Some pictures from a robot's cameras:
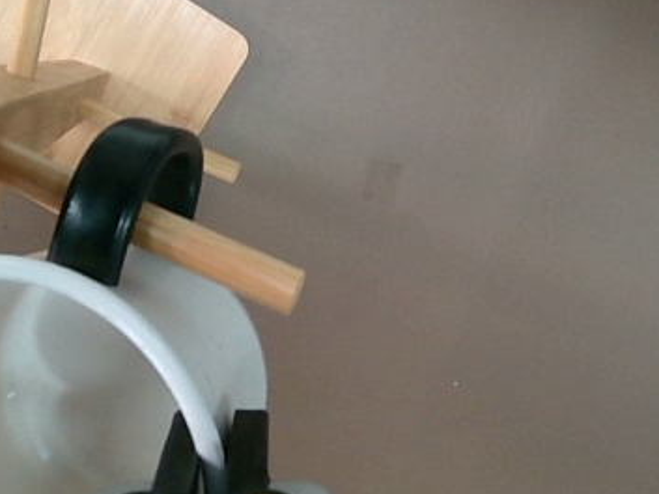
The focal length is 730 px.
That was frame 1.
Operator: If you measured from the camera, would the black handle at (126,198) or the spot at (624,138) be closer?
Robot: black handle at (126,198)
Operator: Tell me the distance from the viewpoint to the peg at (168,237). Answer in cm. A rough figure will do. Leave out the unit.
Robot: 15
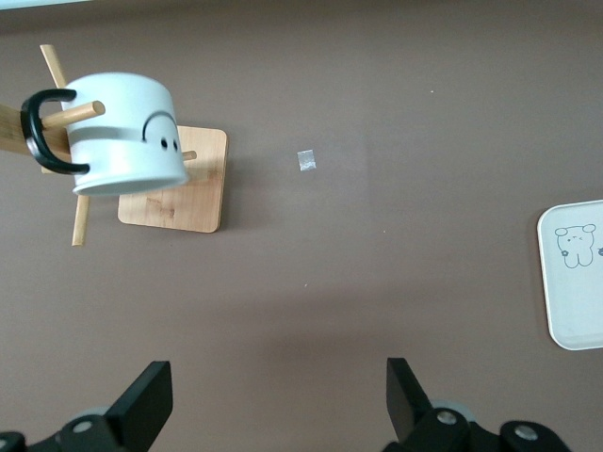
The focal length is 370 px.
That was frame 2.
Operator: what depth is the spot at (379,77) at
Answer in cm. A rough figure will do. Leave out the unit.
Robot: 55
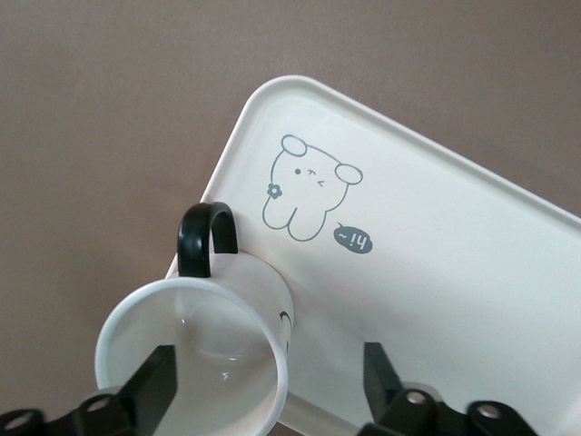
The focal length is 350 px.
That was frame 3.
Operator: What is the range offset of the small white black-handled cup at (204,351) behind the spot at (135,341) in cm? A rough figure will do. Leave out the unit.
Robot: 6
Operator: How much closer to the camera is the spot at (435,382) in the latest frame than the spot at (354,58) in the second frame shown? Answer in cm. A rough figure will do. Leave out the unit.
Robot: 30
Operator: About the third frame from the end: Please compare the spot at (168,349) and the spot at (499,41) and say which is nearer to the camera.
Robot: spot at (168,349)
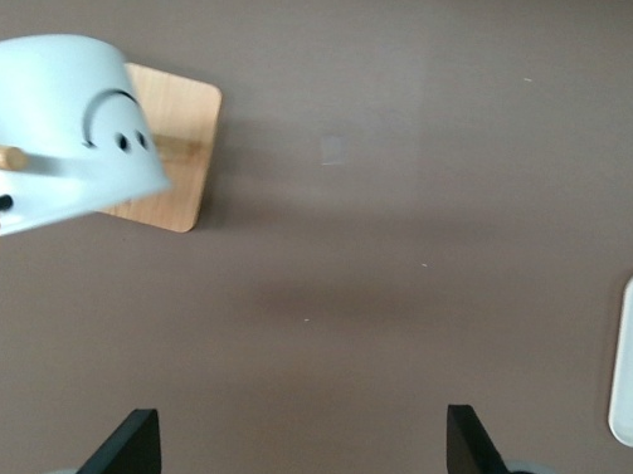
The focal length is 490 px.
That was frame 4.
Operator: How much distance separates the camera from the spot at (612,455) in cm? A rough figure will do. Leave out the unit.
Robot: 57
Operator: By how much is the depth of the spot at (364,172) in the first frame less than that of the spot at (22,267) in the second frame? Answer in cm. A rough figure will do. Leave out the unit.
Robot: 9
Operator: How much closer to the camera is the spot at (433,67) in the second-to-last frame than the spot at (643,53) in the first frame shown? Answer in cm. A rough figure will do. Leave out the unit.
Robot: 29
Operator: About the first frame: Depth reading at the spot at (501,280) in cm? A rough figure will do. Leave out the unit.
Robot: 54
